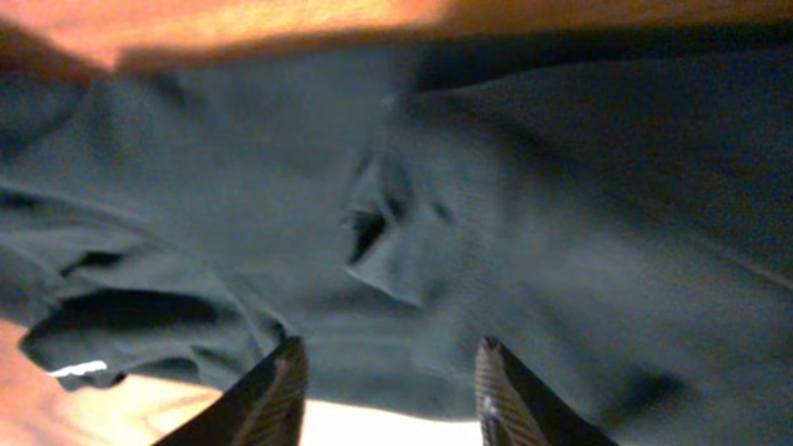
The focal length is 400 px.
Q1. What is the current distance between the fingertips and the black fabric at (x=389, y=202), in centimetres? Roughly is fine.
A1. 8 centimetres, roughly.

